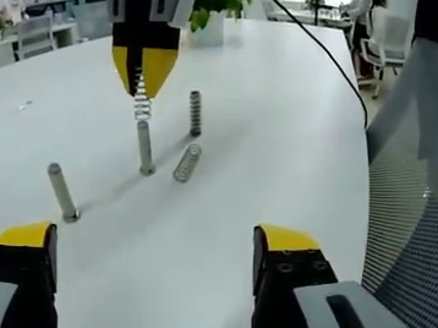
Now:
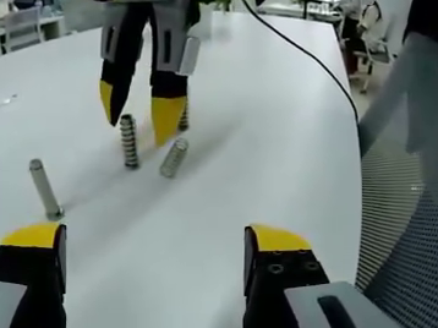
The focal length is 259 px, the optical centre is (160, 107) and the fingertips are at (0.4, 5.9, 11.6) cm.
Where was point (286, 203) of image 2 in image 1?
[295, 205]
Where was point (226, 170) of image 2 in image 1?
[238, 175]
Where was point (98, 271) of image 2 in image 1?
[109, 276]
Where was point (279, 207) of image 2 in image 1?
[288, 209]
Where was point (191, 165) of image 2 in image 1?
[204, 169]
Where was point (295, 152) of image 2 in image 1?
[304, 155]
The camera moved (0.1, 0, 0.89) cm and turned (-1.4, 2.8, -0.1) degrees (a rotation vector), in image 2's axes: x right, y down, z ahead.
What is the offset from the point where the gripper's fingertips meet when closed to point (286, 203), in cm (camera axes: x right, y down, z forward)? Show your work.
Match in image 1: (295, 205)
Lens distortion: too large to triangulate
Depth by eye ≈ 20.1 cm
Right of the camera ≈ 11.3 cm
Down from the camera ≈ 8.6 cm
From the fingertips = (right, down, depth) − fingertips = (11.3, 8.6, 20.1) − (0.4, 5.9, 11.6) = (10.9, 2.7, 8.5) cm
Between the fingers? no
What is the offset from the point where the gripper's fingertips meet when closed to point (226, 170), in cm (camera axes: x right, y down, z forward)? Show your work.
Match in image 1: (238, 175)
Lens distortion: small
Without the rotation = (238, 175) rotated by (1.4, -2.8, 0.1) degrees = (224, 168)
Disparity in x = 224 − 226 = -2 px, too small to triangulate
Depth by eye ≈ 25.3 cm
Right of the camera ≈ 6.8 cm
Down from the camera ≈ 6.4 cm
From the fingertips = (right, down, depth) − fingertips = (6.8, 6.4, 25.3) − (0.4, 5.9, 11.6) = (6.4, 0.5, 13.7) cm
Between the fingers? no
